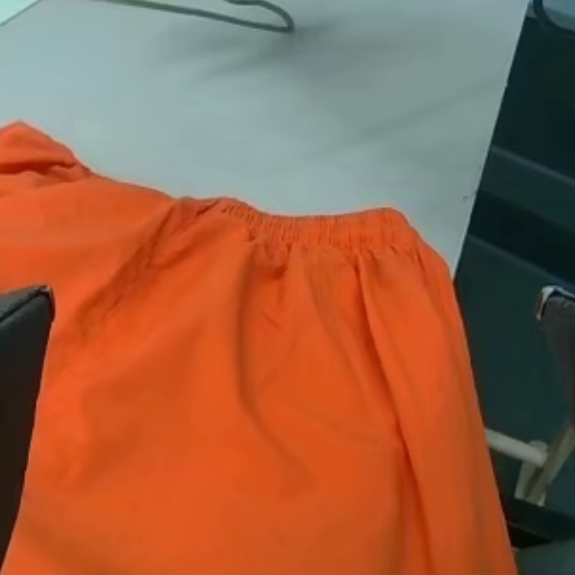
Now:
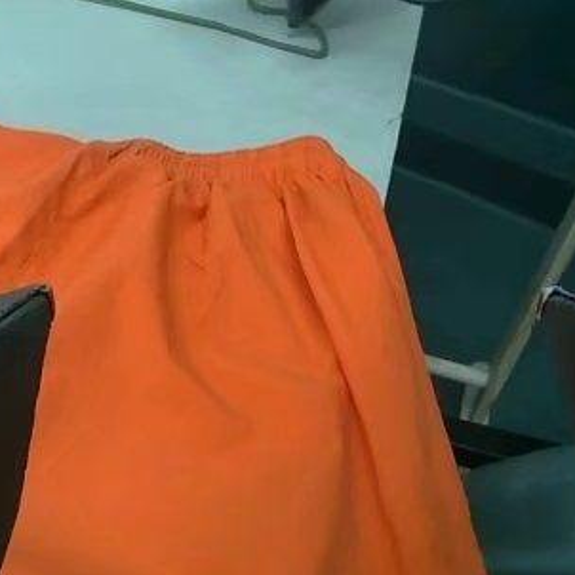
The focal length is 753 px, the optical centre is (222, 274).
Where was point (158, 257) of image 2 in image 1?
[237, 311]
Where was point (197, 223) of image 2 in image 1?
[274, 282]
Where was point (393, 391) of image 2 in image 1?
[450, 458]
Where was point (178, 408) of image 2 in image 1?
[244, 454]
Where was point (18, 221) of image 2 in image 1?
[112, 267]
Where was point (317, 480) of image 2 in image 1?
[370, 536]
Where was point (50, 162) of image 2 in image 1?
[144, 214]
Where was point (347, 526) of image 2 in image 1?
out of view
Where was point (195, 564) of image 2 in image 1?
out of view
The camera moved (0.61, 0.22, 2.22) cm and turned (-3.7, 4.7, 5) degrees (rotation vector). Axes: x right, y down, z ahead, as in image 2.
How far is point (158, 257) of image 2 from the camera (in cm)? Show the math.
Match in image 1: (237, 311)
Lens distortion: small
Without the rotation = (237, 311) rotated by (3.7, -4.7, -5) degrees = (176, 264)
Shift in x = 176 - 158 = 18 px
Pixels from centre = 176 - 222 = -46 px
Depth = (focal length × move right - pixels from centre × move ahead) / shift = (753 × 0.61 - (-46) × 2.22) / 18 = (459.33 - (-102.12)) / 18 = 561.45 / 18 = 31.2 cm
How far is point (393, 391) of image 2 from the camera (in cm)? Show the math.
Match in image 1: (450, 458)
Lens distortion: small
Without the rotation = (450, 458) rotated by (3.7, -4.7, -5) degrees = (394, 387)
Shift in y = 387 - 391 = -4 px, too small to triangulate
Depth ≈ 28.0 cm
